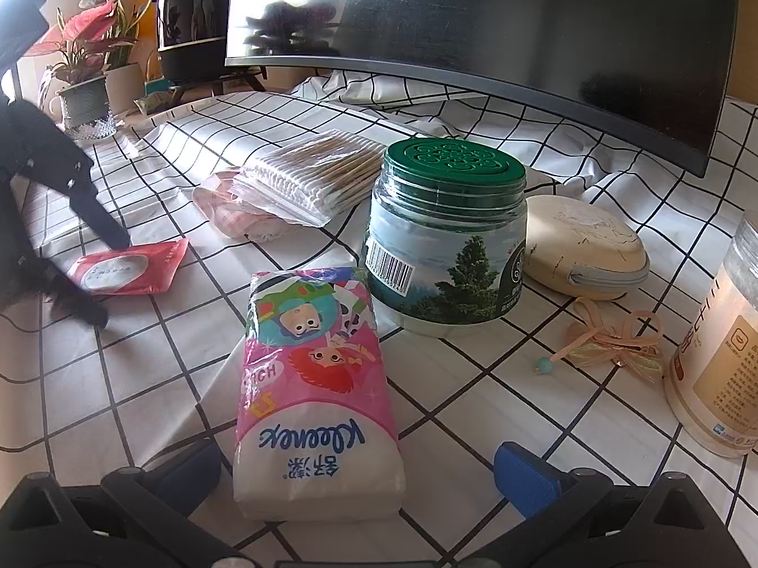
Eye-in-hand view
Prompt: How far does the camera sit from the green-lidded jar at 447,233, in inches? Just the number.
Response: 6

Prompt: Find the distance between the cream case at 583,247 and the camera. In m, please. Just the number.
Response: 0.20

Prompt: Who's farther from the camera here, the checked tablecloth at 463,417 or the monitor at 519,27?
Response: monitor

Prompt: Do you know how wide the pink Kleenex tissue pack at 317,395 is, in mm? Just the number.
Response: 52

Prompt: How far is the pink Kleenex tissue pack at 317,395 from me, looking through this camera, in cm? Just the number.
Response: 14

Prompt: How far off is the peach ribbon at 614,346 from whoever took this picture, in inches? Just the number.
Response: 7

